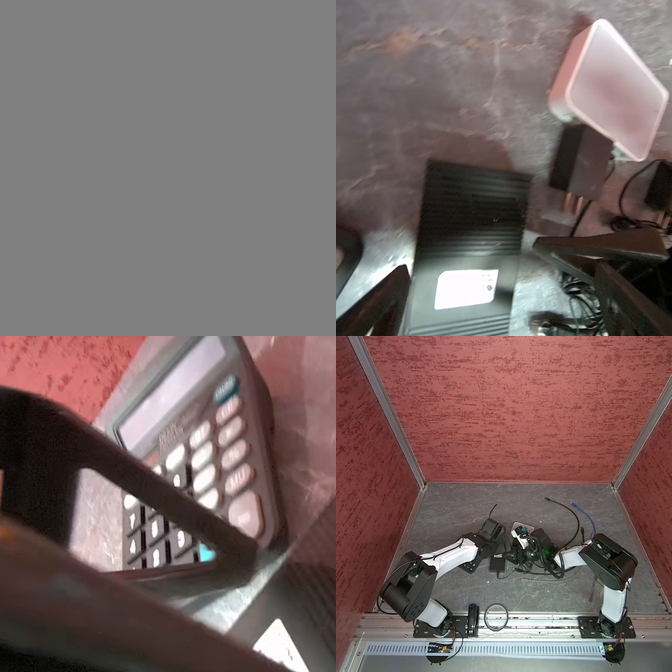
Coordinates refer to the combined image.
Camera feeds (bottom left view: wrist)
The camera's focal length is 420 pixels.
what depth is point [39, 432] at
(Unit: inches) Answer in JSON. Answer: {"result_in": 5.6}
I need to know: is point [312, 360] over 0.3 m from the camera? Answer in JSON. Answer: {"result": false}
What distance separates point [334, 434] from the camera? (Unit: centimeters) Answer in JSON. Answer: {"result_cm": 18.4}
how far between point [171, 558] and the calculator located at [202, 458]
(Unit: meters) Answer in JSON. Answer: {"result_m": 0.051}
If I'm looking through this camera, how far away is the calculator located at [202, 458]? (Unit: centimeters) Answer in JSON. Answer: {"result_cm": 22.9}
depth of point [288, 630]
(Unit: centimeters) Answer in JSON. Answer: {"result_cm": 12.6}
